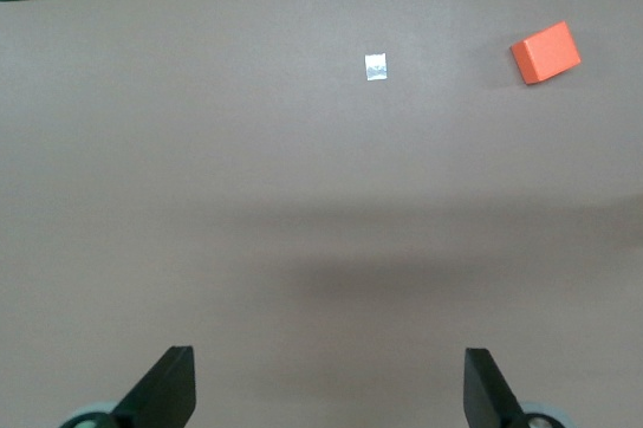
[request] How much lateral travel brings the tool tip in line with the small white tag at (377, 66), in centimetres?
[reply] I'd say 3.1 cm right.
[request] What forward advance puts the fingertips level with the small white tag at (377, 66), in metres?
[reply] Around 0.400 m to go.
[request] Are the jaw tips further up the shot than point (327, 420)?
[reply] Yes.
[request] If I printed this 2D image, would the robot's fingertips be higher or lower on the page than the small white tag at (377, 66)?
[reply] In the 2D image, the robot's fingertips appear lower than the small white tag at (377, 66).
